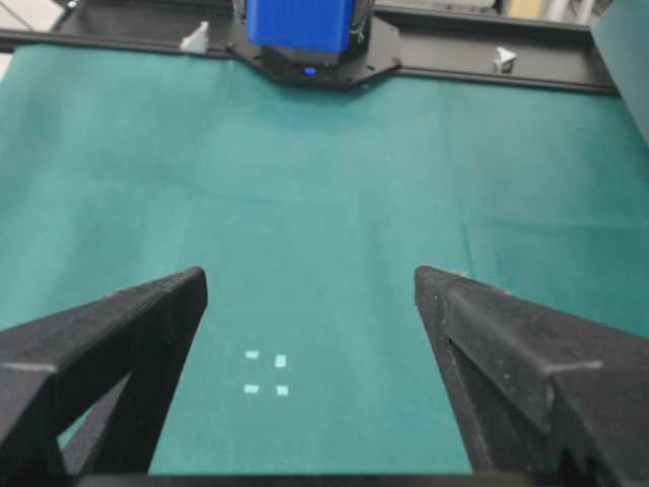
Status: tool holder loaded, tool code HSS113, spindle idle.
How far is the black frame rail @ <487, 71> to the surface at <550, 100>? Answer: About 0.077m, straight-line.
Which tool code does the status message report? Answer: The reported tool code is HSS113.
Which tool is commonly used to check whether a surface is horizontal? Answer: A spirit level.
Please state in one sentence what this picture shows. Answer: The picture shows a robot gripper's view of a green cloth-covered surface bordered at the top by a black frame.
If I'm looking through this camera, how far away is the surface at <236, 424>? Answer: That's 0.405m.
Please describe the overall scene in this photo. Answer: A green cloth covers a work surface, with four small white marks grouped together on it. Two dark gripper fingers extend into view from the lower left and lower right. At the top, a blue object sits on a dark mount beside a black frame.
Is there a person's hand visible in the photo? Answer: No, there is not.
